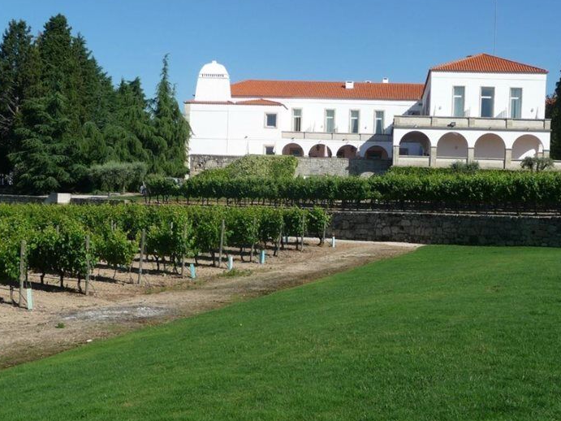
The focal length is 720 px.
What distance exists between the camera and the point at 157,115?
213 feet

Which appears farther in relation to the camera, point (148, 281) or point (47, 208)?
point (47, 208)

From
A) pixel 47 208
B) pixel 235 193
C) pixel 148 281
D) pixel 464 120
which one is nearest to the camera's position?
pixel 148 281

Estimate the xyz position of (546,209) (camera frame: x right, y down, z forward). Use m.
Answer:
(13.11, -0.06, 35.49)

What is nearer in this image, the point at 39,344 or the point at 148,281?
the point at 39,344

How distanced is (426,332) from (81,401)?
14.4ft

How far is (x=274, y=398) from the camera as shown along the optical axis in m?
7.01

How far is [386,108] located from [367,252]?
40001 millimetres

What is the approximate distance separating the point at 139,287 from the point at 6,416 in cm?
1387

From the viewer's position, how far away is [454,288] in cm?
1472

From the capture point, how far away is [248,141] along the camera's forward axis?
65.7 meters

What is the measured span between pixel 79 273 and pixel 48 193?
122ft

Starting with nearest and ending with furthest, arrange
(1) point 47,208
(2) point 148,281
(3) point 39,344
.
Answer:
(3) point 39,344 → (2) point 148,281 → (1) point 47,208

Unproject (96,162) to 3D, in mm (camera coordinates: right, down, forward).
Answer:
(-15193, -3980, 59984)

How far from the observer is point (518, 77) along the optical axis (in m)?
60.2

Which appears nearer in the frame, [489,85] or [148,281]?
[148,281]

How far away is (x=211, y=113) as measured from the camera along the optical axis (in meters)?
66.3

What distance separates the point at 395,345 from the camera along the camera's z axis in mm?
8757

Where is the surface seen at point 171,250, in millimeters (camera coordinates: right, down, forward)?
(-3607, 1333, 24047)

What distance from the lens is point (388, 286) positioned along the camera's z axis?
55.9 ft

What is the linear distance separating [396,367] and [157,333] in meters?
6.87

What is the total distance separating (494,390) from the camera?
6.59m

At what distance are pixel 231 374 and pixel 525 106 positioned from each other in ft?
187
